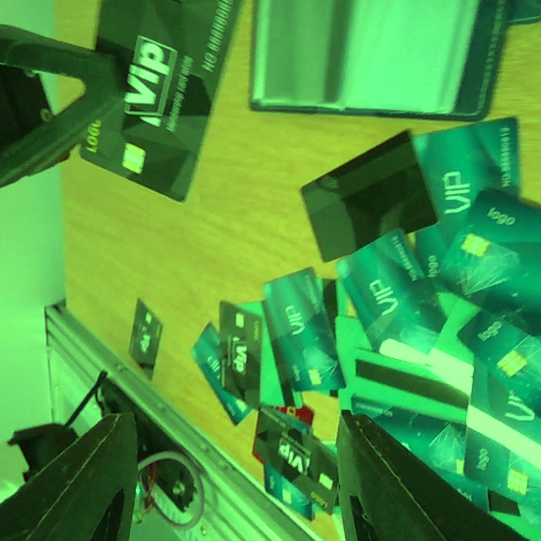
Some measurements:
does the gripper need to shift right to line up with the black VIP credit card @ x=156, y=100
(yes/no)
No.
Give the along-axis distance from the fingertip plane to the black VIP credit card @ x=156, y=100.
Looks like 4.7 inches.
